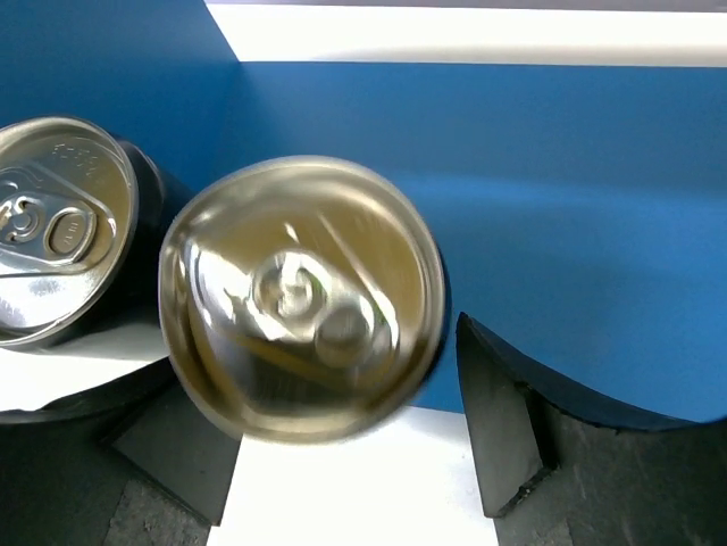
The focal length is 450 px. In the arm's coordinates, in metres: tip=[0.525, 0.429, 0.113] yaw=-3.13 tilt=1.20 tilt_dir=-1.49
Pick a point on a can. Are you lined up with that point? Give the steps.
Can: at (303, 289)
Spot straight below the gripper: (356, 326)
Gap right in the image ≈ 0.006 m (measured parallel to the ground, though from here the point appears left of the landing spot)
Gap up in the image ≈ -0.007 m (measured parallel to the ground, though from here the point appears above the landing spot)
Image right, in the arm's axes = (cos(yaw), sin(yaw)) = (cos(-3.13), sin(-3.13)) = (-1.000, -0.012)
Image up, in the arm's axes = (-sin(yaw), cos(yaw)) = (0.012, -1.000)
Move = gap right × image right + gap up × image up = 0.006 × (-1.000, -0.012) + (-0.007) × (0.012, -1.000) = (-0.006, 0.007) m
Goal = tip + move = (0.525, 0.429) + (-0.006, 0.007) = (0.519, 0.436) m
Length of the move = √((-0.006)² + 0.007²) = 0.009 m
Lined up (within 0.02 m)? 0.009 < 0.02, so yes
